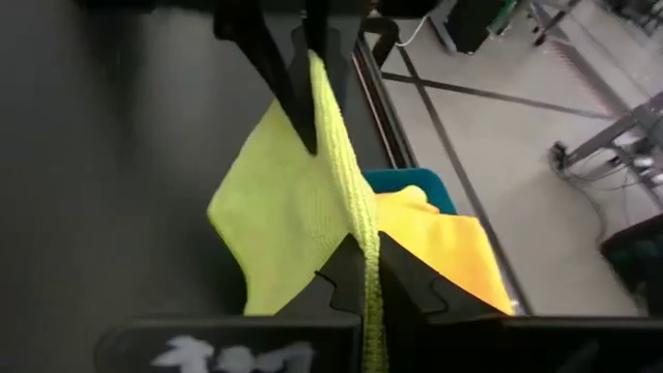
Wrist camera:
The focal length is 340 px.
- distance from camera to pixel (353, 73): 19.3 inches
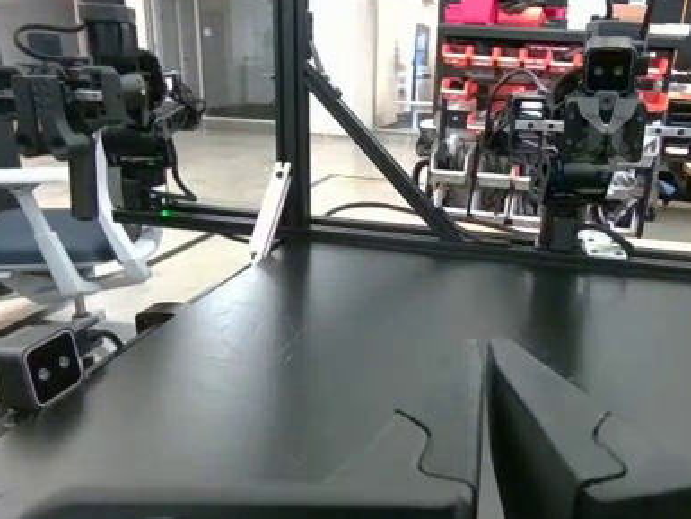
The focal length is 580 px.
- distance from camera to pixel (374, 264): 28.0 inches
